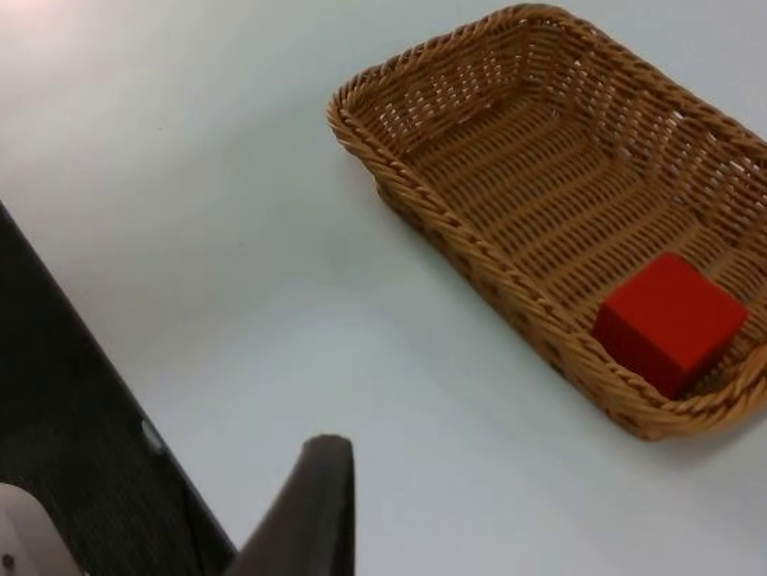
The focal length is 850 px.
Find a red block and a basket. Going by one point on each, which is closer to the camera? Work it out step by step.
Red block: at (668, 324), depth: about 39.4 cm
Basket: at (541, 154), depth: about 54.9 cm
Depths: 39.4 < 54.9
Answer: red block
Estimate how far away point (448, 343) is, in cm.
46.9
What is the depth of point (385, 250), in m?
0.517
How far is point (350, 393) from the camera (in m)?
0.449
